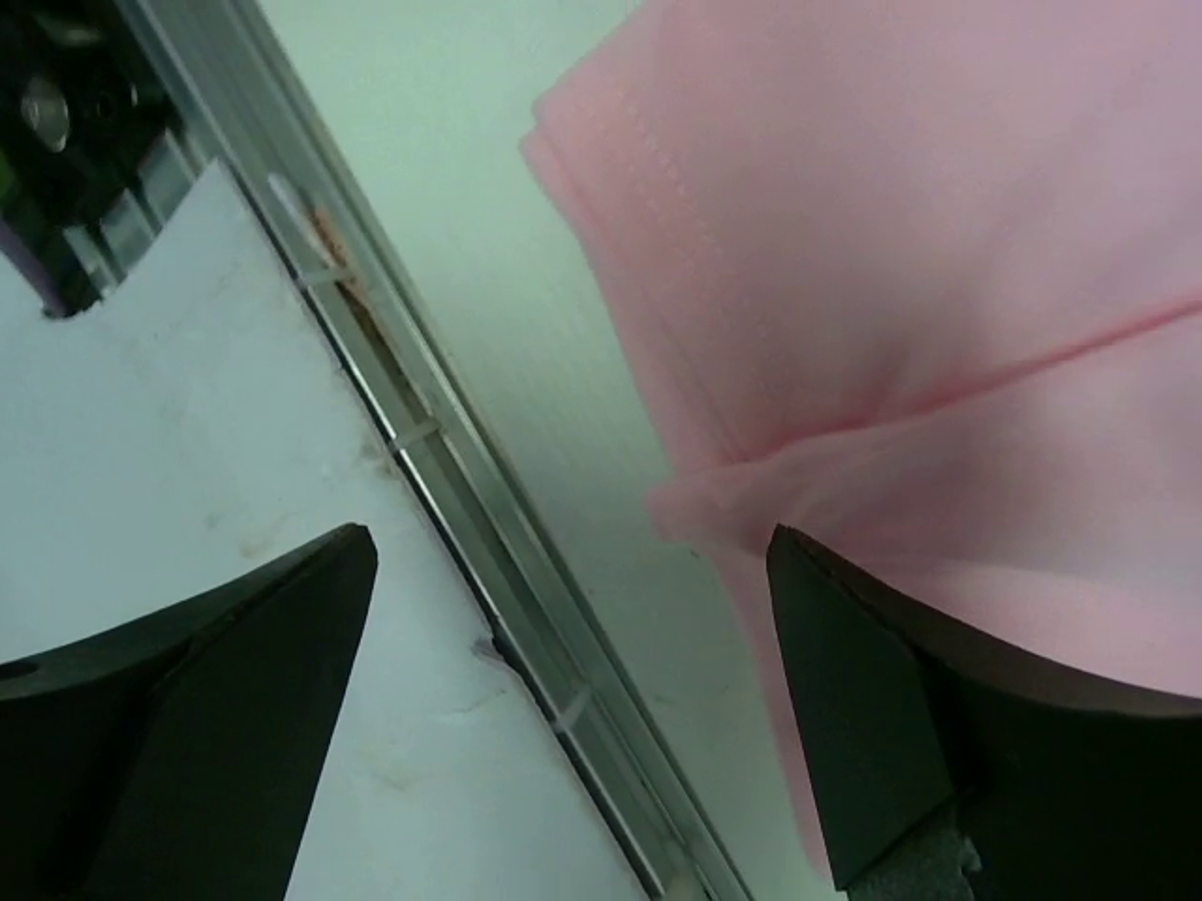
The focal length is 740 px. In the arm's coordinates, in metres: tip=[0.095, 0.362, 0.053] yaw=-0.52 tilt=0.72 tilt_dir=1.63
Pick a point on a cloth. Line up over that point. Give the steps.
Cloth: pixel (891, 235)
Going straight down, the gripper lands at: (644, 486)
Offset right in the picture ≈ 0.051 m
Offset up in the picture ≈ 0.060 m
Picture right, in the arm's axes = (cos(yaw), sin(yaw)) = (cos(-0.52), sin(-0.52)) = (0.868, -0.497)
Picture up, in the arm's axes = (-sin(yaw), cos(yaw)) = (0.497, 0.868)
Move = offset right * picture right + offset up * picture up = 0.051 * (0.868, -0.497) + 0.060 * (0.497, 0.868) = (0.074, 0.027) m
New position = tip + move = (0.095, 0.362) + (0.074, 0.027) = (0.169, 0.389) m
Distance to move = sqrt(0.074^2 + 0.027^2) = 0.079 m
Lined up before the move (within 0.02 m)? 0.079 >= 0.02, so no
